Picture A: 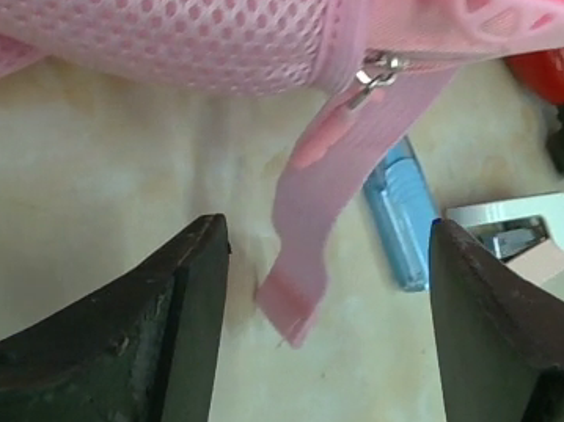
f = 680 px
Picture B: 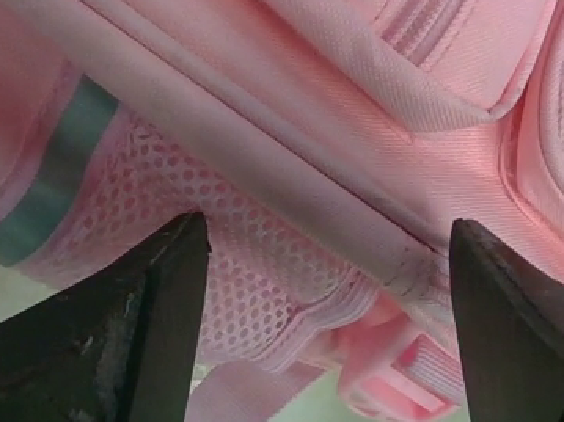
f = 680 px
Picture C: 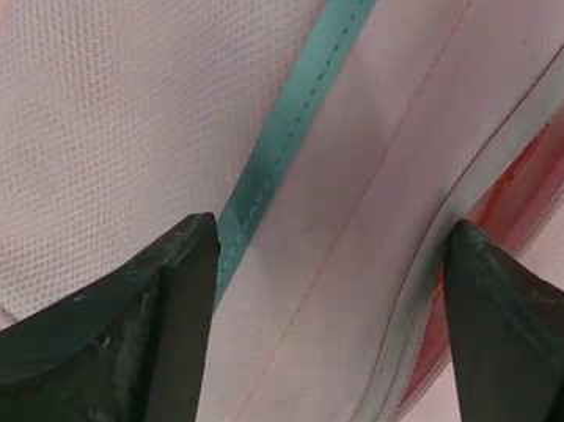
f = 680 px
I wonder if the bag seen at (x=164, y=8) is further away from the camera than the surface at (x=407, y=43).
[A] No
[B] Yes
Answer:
B
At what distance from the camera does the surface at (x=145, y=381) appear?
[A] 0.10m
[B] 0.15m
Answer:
A
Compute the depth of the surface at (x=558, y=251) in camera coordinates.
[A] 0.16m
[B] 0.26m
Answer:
A
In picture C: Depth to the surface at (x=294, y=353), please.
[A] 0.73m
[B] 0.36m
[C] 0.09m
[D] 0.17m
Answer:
D
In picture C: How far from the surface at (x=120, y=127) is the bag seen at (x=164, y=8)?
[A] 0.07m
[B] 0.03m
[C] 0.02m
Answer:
B
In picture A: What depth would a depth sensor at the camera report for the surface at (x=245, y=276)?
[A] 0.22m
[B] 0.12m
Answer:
A
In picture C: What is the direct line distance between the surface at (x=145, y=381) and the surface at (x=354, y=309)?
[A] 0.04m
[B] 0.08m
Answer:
B
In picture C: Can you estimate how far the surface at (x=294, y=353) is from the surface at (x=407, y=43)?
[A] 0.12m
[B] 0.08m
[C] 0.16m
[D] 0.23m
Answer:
B
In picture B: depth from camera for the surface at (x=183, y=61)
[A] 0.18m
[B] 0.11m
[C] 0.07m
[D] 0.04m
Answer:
B
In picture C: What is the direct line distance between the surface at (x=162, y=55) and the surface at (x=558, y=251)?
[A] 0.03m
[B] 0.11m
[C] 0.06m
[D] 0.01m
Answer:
B
